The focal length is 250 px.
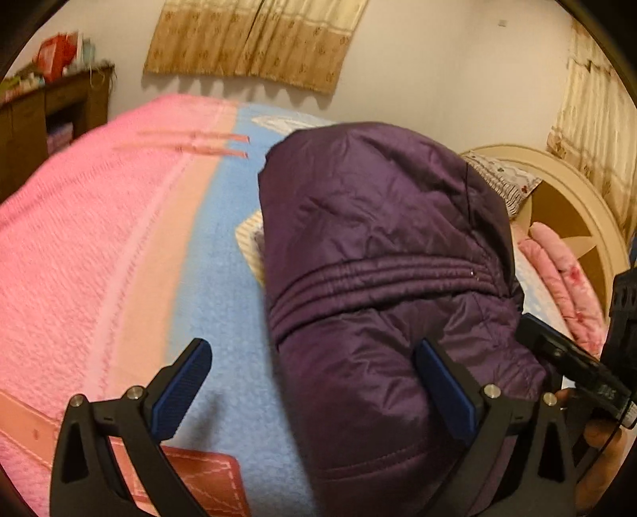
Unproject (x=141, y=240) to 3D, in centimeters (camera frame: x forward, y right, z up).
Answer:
(18.0, -15.1, 2.9)

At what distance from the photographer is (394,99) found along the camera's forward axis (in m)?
1.507

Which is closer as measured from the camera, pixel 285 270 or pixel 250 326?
pixel 285 270

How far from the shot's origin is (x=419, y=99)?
1515 millimetres

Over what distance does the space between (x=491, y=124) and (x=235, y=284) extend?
1875 mm

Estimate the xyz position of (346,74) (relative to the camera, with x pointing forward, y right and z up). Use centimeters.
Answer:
(133.6, 27.7, 145.4)

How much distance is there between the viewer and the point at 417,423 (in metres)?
0.080

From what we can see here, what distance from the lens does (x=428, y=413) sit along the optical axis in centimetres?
8.2

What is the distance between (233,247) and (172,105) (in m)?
0.678

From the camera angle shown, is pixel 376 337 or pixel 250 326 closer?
pixel 376 337

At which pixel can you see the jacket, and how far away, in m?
(382, 286), 0.118 m

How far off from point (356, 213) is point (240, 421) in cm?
14.2

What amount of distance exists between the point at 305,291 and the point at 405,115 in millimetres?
2168

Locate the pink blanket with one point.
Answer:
(79, 239)

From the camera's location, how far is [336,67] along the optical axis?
1.249 m

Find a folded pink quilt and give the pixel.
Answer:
(565, 278)

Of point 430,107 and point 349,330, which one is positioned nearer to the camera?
point 349,330

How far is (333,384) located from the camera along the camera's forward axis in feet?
0.322

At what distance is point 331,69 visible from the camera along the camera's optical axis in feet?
4.138

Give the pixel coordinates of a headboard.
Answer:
(573, 207)

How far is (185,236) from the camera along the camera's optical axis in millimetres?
201

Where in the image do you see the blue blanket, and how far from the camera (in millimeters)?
[223,302], 178 millimeters
